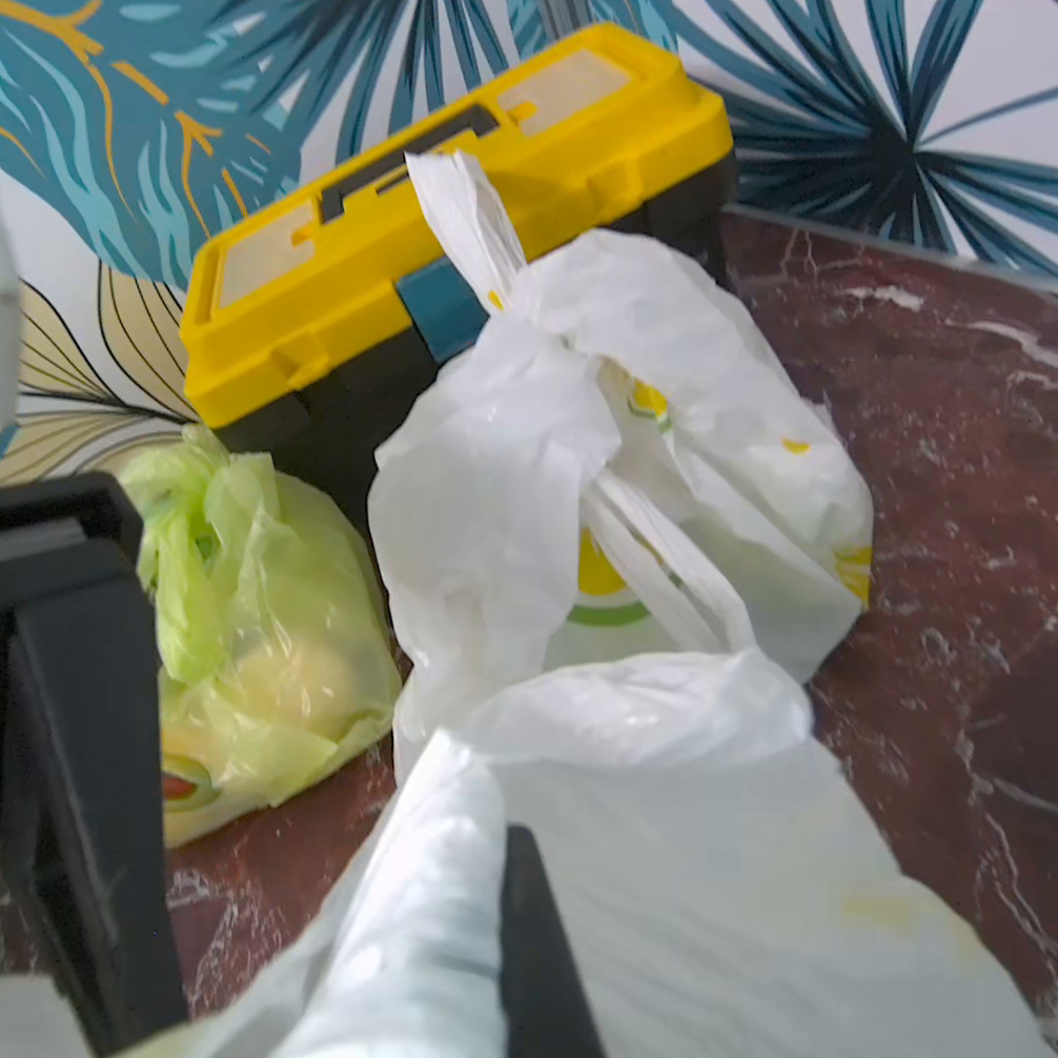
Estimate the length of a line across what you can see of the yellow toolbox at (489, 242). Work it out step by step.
Physical span: about 34.9 cm
Opposite edges: (212, 428), (714, 93)
Span in pixels = sqrt((714 - 212)^2 + (428 - 93)^2) = 604 px
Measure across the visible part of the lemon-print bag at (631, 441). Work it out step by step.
Physical span: about 18.4 cm
Opposite edges: (377, 470), (829, 420)
Span in pixels = sqrt((829 - 377)^2 + (470 - 420)^2) = 455 px
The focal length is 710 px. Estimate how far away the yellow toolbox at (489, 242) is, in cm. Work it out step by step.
Distance = focal length * physical span / span in pixels = 710 * 34.9 / 604 = 41.0 cm
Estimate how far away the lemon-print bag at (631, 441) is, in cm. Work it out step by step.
Distance = focal length * physical span / span in pixels = 710 * 18.4 / 455 = 28.7 cm
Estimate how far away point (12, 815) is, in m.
0.130
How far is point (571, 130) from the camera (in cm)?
40.1
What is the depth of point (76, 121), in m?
0.506
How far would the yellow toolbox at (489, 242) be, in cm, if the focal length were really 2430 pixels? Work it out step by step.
Distance = focal length * physical span / span in pixels = 2430 * 34.9 / 604 = 140.4 cm
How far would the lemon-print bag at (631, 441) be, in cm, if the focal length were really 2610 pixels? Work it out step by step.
Distance = focal length * physical span / span in pixels = 2610 * 18.4 / 455 = 105.5 cm
